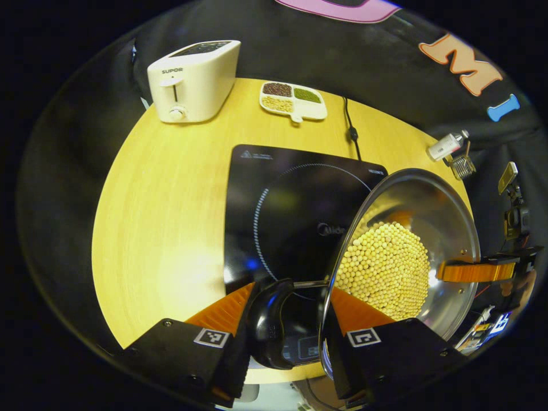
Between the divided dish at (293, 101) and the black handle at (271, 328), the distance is 43 cm.
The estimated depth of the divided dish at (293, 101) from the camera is 34 cm.
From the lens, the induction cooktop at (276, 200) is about 21 cm away.
